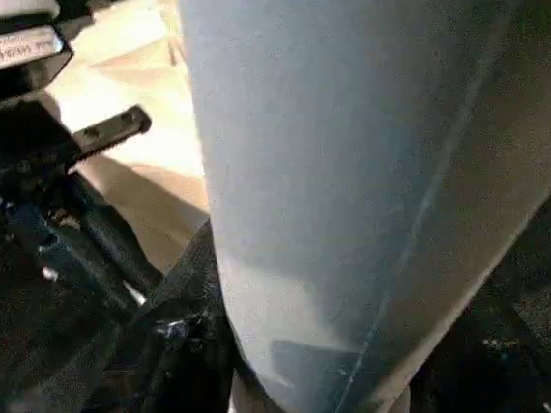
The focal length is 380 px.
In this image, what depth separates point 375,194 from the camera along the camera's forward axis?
0.045 m

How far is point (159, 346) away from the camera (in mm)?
69

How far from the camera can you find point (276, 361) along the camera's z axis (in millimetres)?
74

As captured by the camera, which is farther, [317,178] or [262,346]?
[262,346]

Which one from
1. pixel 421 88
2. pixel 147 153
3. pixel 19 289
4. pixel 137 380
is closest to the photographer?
pixel 421 88

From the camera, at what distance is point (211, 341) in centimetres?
7.7

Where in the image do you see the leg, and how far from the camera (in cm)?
[363,168], 4.4 cm

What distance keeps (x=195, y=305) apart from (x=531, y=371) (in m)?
0.062

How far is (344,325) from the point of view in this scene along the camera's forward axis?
2.44 inches

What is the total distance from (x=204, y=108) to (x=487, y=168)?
35 mm

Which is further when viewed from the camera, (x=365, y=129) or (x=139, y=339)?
(x=139, y=339)

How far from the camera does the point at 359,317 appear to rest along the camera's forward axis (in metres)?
0.060

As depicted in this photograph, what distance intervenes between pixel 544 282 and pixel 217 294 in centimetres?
18.2

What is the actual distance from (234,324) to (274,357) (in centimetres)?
1.0

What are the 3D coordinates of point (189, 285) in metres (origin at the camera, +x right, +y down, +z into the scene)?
(-0.018, 0.017, 0.081)

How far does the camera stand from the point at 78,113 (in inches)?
13.83

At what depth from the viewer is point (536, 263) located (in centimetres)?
19.3

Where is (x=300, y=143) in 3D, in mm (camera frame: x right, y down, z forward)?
(3, -7, 44)
